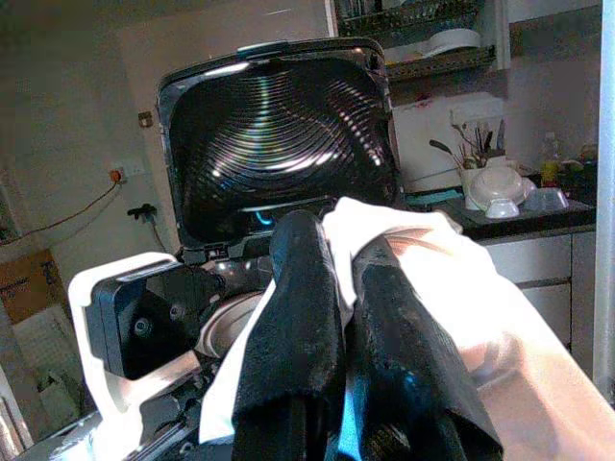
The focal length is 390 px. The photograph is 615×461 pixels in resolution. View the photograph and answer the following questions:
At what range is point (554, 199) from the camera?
3.436ft

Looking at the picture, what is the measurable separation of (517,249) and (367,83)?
575mm

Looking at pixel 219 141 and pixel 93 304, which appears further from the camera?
pixel 219 141

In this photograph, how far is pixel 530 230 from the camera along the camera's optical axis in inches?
37.98

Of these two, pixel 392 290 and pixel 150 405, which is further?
pixel 150 405

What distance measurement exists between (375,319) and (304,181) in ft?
2.002

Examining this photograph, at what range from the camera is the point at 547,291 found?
945mm

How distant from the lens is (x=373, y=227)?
0.288 feet

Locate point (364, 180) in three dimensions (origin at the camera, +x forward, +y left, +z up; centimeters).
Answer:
(66.9, -9.7, 7.9)

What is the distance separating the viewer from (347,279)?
0.077 metres

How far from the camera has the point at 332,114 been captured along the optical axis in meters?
0.639

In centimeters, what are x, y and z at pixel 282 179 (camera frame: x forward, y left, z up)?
(66.8, 4.3, 8.0)

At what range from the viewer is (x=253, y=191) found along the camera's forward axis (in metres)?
0.672

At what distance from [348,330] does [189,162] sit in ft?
2.109

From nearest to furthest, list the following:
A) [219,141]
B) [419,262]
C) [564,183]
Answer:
[419,262], [219,141], [564,183]

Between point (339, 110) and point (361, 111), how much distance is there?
0.118ft

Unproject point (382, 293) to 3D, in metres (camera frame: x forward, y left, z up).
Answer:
(0.068, -0.013, -0.012)

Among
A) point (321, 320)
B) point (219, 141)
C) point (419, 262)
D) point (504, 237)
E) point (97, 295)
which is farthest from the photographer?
point (504, 237)

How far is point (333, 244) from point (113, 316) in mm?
104

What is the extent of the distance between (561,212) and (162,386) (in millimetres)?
1077

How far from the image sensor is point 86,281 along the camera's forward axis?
0.510ft

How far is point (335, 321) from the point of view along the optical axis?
0.206ft

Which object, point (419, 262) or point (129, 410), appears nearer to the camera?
point (419, 262)
